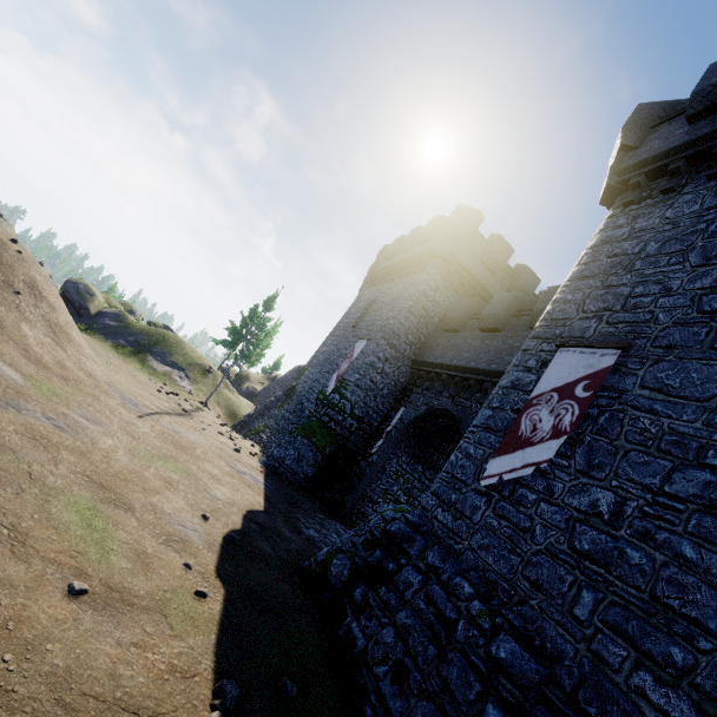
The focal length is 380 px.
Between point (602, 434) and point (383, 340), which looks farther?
point (383, 340)

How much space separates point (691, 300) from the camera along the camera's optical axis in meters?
7.21

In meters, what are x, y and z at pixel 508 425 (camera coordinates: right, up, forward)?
(3.59, -1.58, 8.90)

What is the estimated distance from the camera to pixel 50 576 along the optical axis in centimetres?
460

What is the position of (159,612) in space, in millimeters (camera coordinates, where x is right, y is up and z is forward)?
(-2701, -3465, 5200)

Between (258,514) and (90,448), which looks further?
(258,514)

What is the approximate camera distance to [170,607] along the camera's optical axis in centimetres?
541

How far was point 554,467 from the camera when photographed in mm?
7252

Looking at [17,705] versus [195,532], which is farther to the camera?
[195,532]

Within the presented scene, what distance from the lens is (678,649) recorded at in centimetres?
445

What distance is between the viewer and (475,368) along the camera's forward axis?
15.4 metres

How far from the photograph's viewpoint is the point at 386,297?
24125 millimetres

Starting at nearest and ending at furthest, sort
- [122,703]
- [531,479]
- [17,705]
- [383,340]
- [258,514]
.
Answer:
[17,705], [122,703], [531,479], [258,514], [383,340]

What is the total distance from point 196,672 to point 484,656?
13.2 ft

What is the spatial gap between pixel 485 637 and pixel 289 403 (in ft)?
67.5

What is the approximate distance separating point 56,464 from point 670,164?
15.5m

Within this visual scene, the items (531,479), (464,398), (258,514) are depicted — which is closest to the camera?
(531,479)

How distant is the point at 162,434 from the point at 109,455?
370cm

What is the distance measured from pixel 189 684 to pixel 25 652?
1.77m

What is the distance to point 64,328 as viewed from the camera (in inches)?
531

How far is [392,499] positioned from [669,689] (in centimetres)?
1406

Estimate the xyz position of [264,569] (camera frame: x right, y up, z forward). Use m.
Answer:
(-2.01, -4.55, 8.20)

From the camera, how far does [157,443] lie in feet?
36.3
